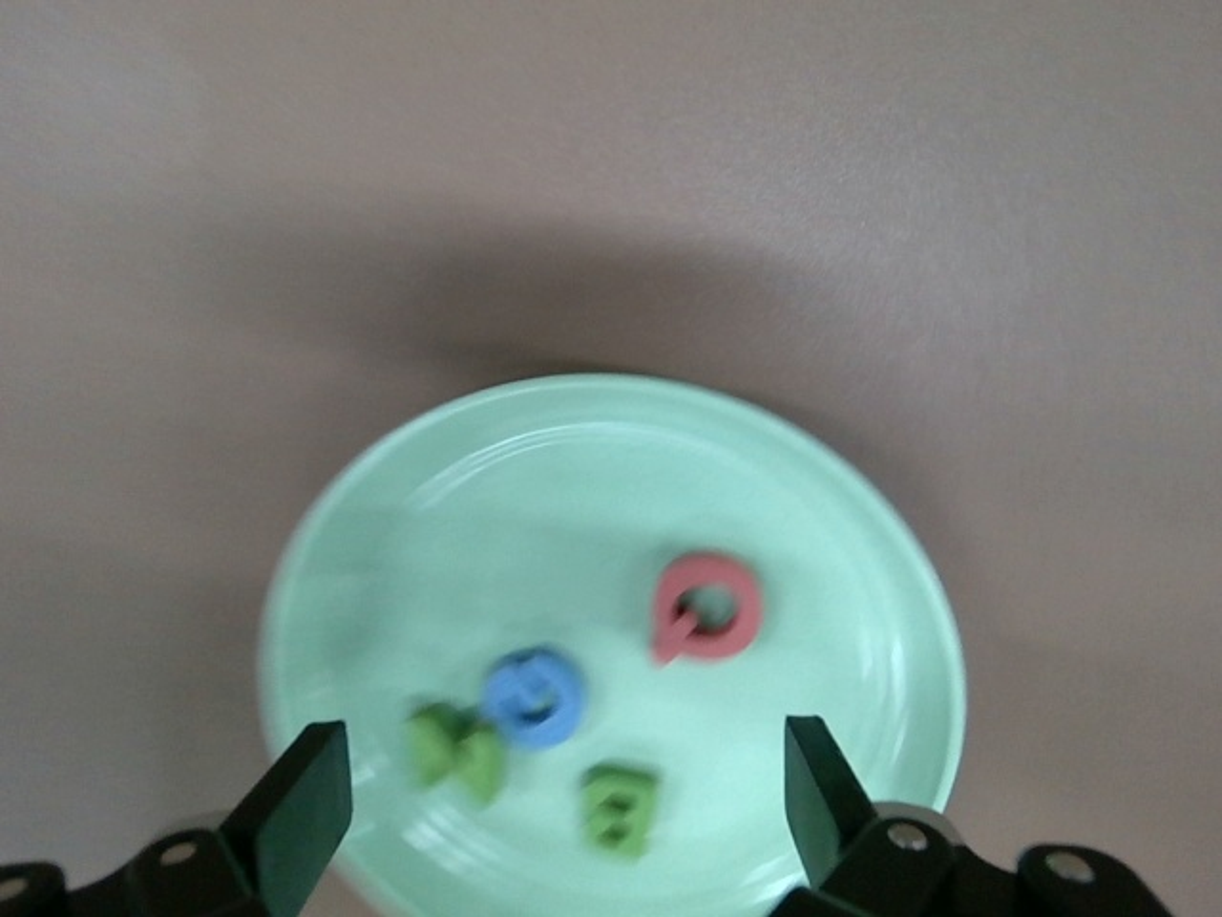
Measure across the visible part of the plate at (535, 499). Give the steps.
True size ~ 19.5 cm
Opposite edges: (260, 645), (959, 645)
Apparent size = 959 - 260 = 699 px
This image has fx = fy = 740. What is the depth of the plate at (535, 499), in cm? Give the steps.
Depth = focal length * true size / apparent size = 740 * 19.5 / 699 = 20.6 cm
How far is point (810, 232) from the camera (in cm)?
19.7
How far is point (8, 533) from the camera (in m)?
0.246
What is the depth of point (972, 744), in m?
0.227
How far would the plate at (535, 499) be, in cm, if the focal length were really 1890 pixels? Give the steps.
Depth = focal length * true size / apparent size = 1890 * 19.5 / 699 = 52.7 cm
